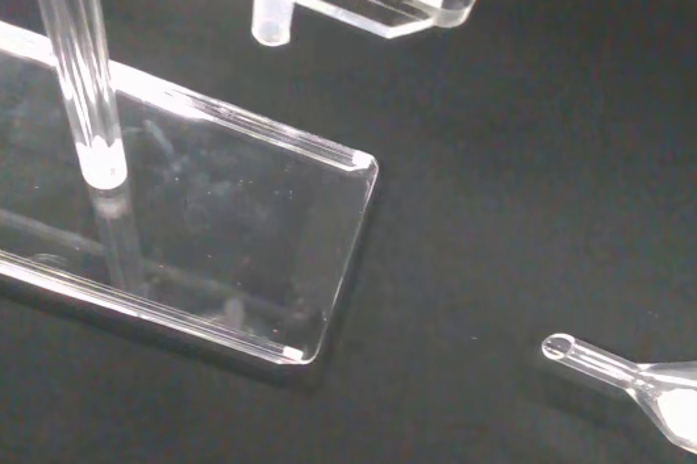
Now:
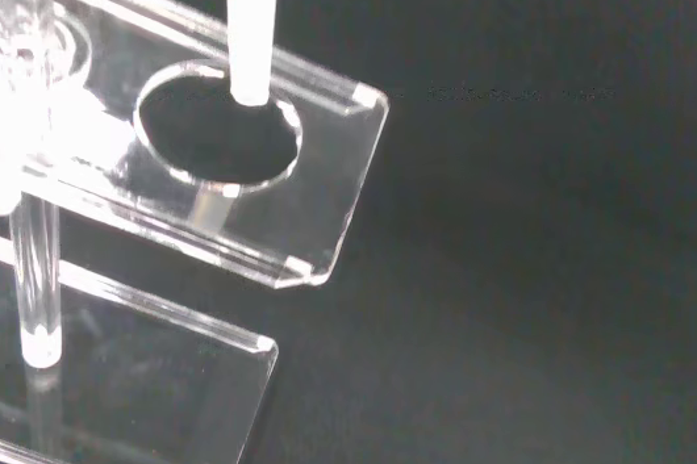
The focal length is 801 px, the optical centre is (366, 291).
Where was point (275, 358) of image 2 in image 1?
[375, 176]
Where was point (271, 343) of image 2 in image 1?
[369, 159]
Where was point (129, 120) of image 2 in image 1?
out of view
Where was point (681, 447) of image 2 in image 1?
out of view
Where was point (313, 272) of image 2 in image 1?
[446, 7]
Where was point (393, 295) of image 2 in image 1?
[517, 105]
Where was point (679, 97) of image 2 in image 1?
out of view
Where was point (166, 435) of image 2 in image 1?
[253, 268]
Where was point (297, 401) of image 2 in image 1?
[403, 231]
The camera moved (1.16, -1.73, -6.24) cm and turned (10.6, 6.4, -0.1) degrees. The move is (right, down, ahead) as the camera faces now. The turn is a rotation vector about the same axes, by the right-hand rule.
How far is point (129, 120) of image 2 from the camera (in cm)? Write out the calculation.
Match in image 1: out of view, so can't triangulate
Depth ≈ 22.1 cm
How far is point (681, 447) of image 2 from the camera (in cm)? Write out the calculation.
Match in image 1: out of view, so can't triangulate
Depth ≈ 45.2 cm
